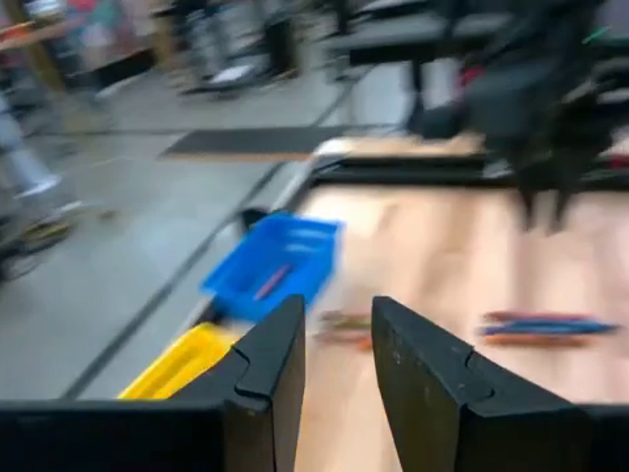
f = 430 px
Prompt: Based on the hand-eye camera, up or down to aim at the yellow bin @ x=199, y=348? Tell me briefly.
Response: Head down to aim at the yellow bin.

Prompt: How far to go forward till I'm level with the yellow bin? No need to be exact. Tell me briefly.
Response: About 27 centimetres, forward only.

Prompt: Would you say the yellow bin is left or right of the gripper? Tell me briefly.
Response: Pretty sure it's left.

